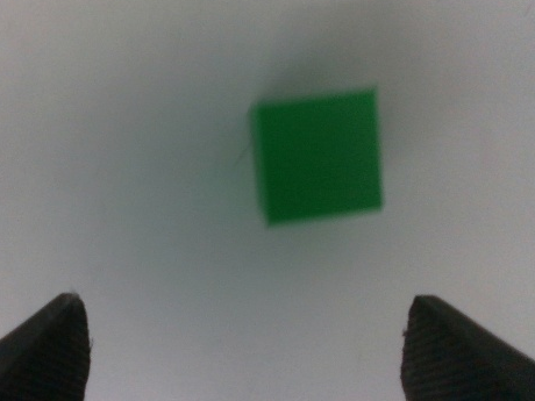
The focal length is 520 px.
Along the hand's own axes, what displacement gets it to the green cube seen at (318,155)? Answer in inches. About 1.3 inches to the right, 0.5 inches up and 4.1 inches forward.
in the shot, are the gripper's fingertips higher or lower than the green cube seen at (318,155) The gripper's fingertips are lower in the shot.
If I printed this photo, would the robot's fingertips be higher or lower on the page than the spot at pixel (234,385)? In the photo, the robot's fingertips appear higher than the spot at pixel (234,385).
